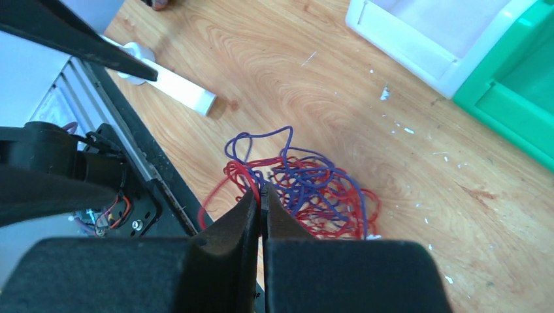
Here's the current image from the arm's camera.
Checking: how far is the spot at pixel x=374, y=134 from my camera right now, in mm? 265 mm.
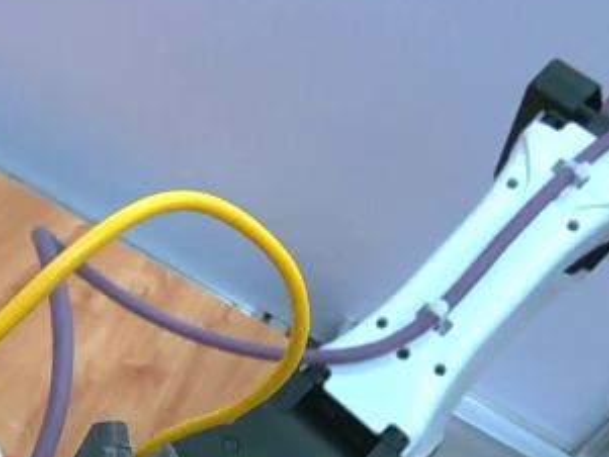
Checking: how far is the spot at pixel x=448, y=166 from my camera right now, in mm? 901 mm.
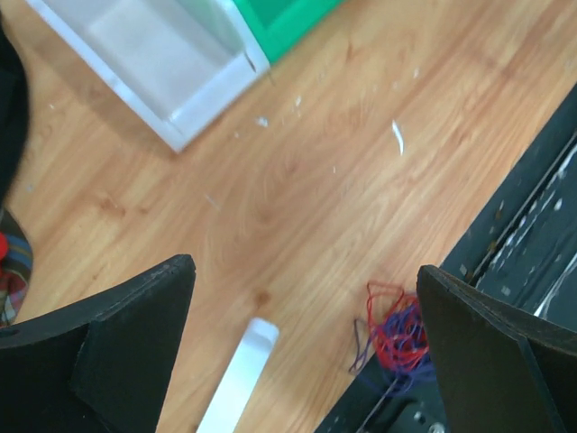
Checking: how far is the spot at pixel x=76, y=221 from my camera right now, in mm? 379 mm.
